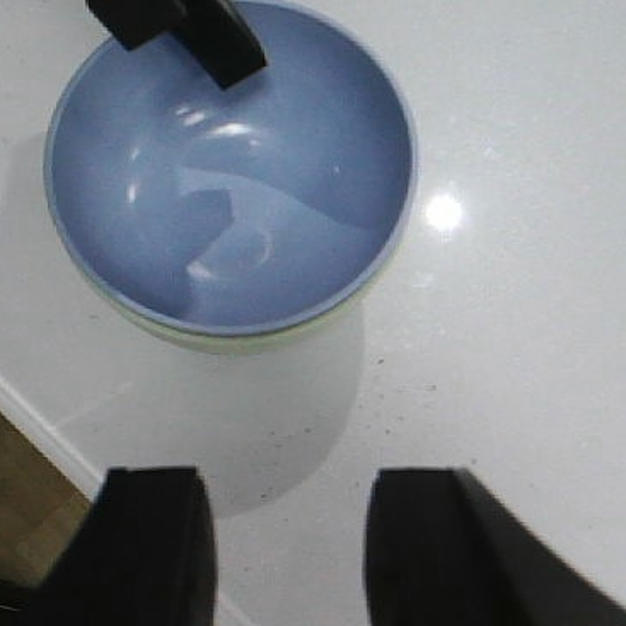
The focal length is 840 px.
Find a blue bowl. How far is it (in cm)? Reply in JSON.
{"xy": [231, 214], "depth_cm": 35.8}
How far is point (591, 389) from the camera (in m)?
0.344
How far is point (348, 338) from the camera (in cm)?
35.4
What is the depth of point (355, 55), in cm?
31.2
